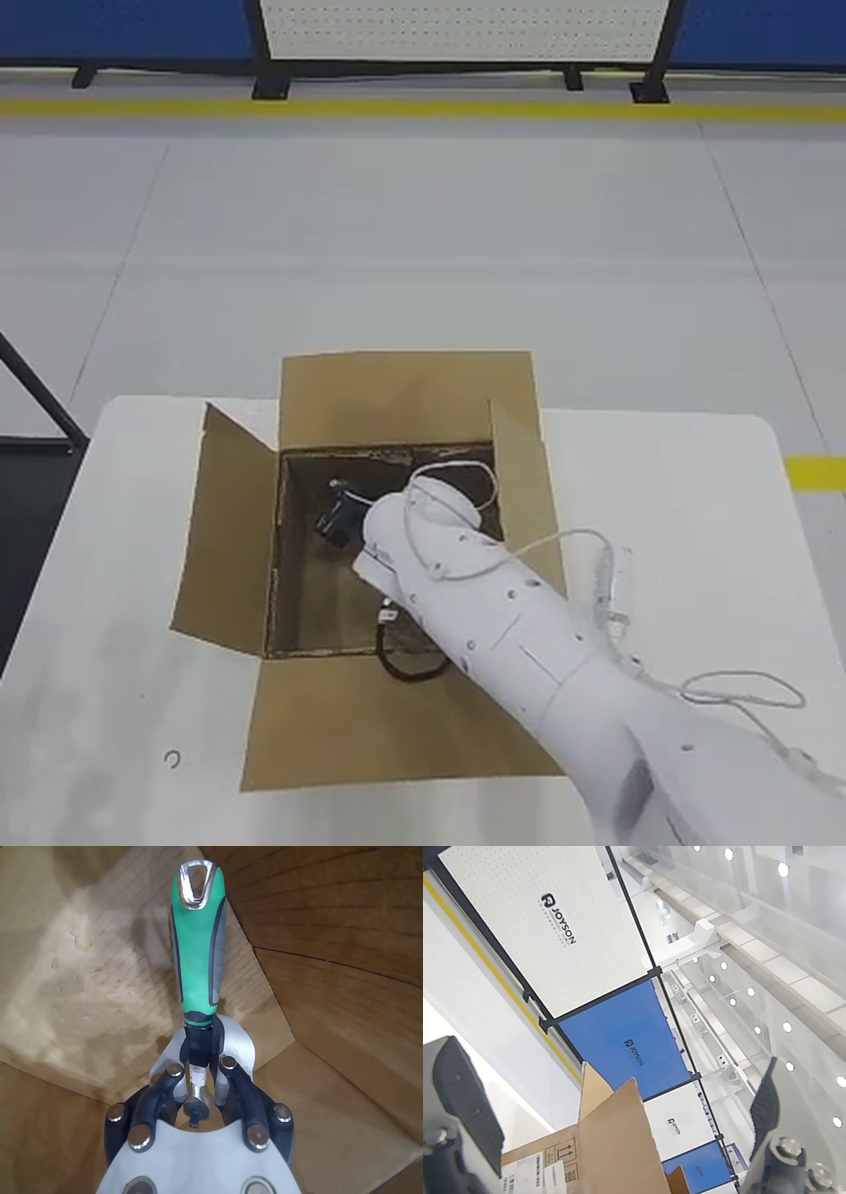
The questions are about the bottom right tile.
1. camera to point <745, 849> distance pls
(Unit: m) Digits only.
10.396
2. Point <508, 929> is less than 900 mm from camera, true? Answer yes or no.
no
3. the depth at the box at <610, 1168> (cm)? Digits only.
35.5
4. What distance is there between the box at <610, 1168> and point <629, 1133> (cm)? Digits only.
4.8
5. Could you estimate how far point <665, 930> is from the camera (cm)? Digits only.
1281.9
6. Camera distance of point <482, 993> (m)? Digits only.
2.011
